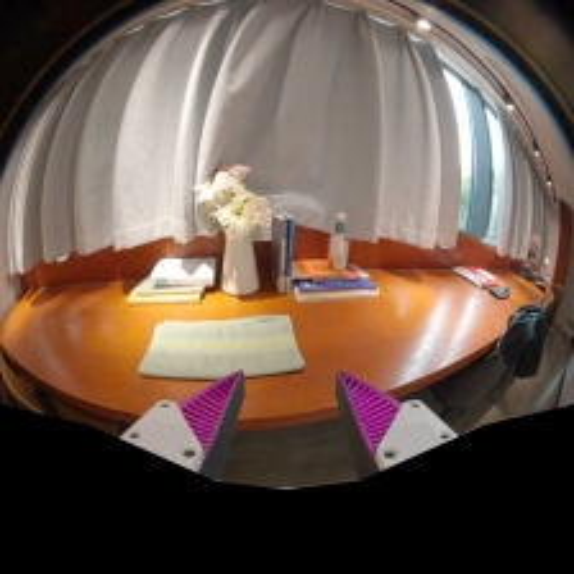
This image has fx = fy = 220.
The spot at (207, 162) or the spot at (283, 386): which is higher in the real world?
the spot at (207, 162)
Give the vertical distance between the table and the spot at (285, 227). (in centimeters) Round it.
21 cm
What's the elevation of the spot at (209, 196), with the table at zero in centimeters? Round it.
31 cm
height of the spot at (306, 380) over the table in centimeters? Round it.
0 cm
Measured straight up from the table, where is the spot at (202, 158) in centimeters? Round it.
43 cm
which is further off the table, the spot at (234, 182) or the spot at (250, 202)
the spot at (234, 182)
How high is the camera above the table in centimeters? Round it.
34 cm
